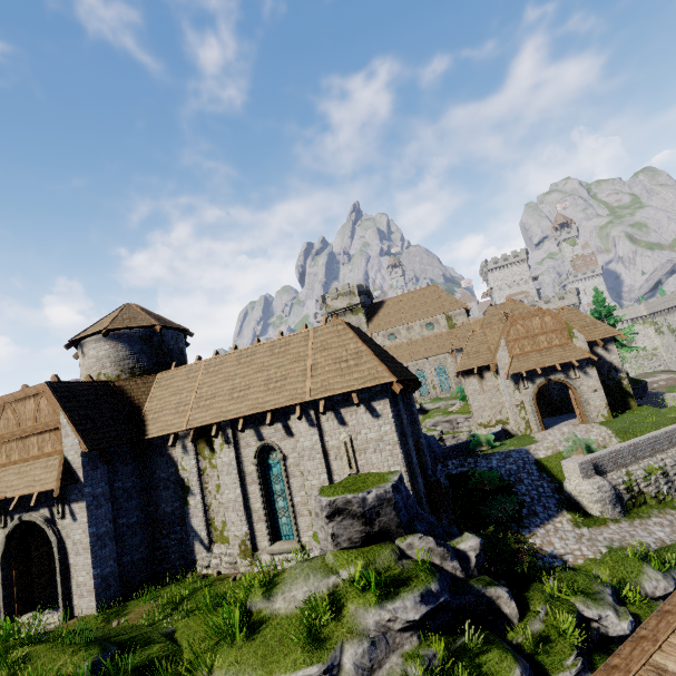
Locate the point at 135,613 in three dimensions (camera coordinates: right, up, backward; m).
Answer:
(-7.11, -9.69, -12.39)

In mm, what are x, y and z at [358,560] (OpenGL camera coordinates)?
(544, -6017, -9493)

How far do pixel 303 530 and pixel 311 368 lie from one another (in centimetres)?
638

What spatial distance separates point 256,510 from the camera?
1461cm

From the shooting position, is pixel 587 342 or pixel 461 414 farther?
pixel 461 414

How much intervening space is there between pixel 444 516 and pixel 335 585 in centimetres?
875

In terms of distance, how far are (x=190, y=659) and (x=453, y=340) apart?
4748cm

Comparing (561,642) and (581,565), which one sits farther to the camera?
(581,565)

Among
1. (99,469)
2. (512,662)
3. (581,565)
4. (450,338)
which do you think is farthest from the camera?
(450,338)

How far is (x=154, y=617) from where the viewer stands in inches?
446

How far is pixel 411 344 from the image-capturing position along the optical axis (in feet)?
174

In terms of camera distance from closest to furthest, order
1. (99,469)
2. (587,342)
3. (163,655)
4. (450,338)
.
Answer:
(163,655) → (99,469) → (587,342) → (450,338)

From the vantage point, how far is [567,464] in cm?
1830

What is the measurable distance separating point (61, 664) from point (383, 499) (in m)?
8.36

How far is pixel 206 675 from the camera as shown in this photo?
7.85 meters

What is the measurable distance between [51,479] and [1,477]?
3540 millimetres

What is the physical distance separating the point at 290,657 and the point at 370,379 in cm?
811

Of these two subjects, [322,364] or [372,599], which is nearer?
[372,599]

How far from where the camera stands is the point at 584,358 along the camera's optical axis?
26.4m

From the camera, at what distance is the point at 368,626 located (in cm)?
803

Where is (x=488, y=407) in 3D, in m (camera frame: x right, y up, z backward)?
(13.29, -6.20, -31.36)

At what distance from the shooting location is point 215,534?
1510 cm

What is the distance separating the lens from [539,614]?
32.1 ft
